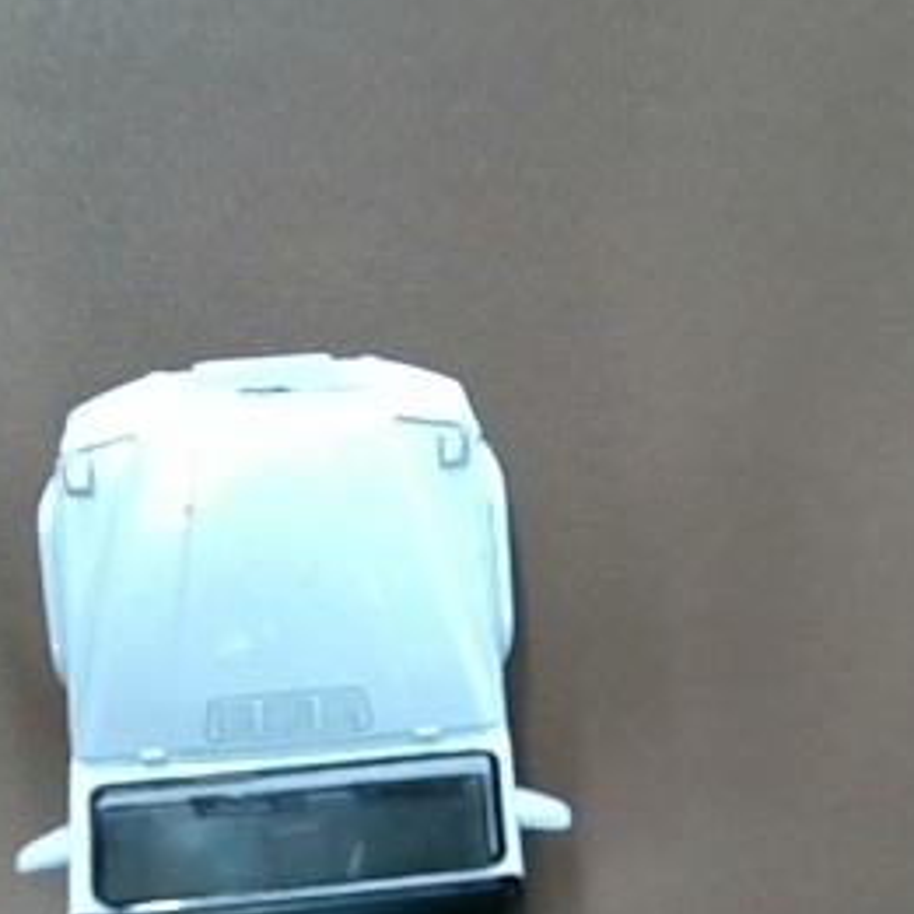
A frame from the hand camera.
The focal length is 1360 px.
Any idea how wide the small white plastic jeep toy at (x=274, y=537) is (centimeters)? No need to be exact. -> 5 centimeters
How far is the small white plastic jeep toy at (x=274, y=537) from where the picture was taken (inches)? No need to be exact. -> 6 inches
